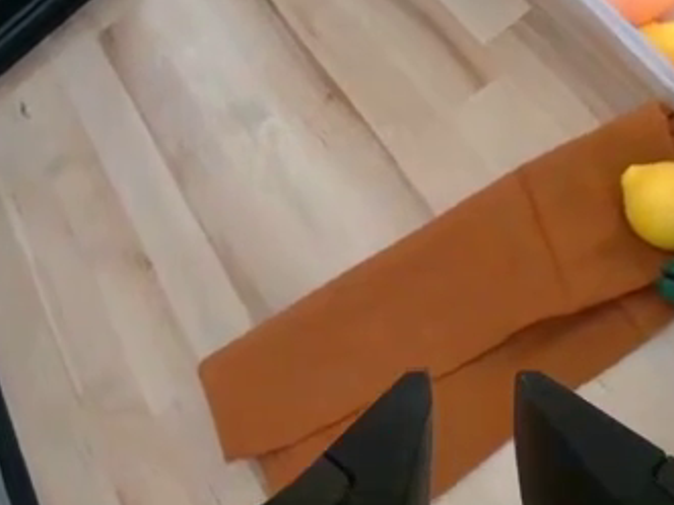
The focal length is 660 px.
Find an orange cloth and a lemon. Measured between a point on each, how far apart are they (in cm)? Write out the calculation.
Orange cloth: pixel (512, 291), depth ≈ 37.2 cm
Lemon: pixel (670, 191), depth ≈ 33.7 cm
Difference across the image ≈ 9.3 cm
Depth difference = 37.2 − 33.7 = 3.5 cm
Straight-line distance = √(difference across the image² + depth difference²) = √(9.3² + 3.5²) = 9.9 cm
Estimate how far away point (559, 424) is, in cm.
8.6
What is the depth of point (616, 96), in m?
0.403
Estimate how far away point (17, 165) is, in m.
0.552
